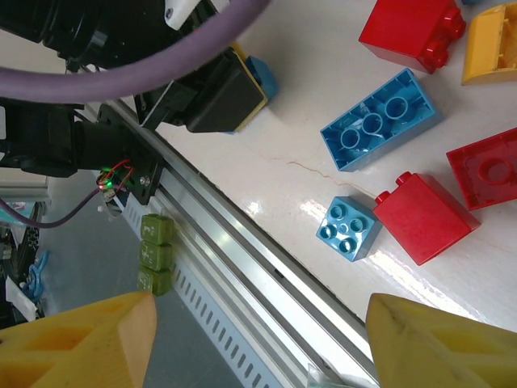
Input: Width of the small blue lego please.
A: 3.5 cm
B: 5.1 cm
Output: A
